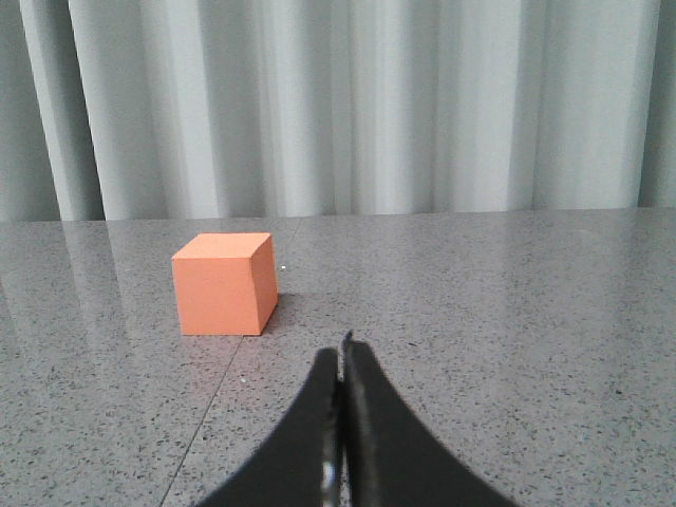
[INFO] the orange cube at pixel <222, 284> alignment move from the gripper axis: 3.4 inches left, 3.6 inches down
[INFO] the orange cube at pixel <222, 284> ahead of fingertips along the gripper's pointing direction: 9.7 inches
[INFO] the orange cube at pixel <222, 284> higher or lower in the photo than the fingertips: higher
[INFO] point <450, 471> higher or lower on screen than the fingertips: lower
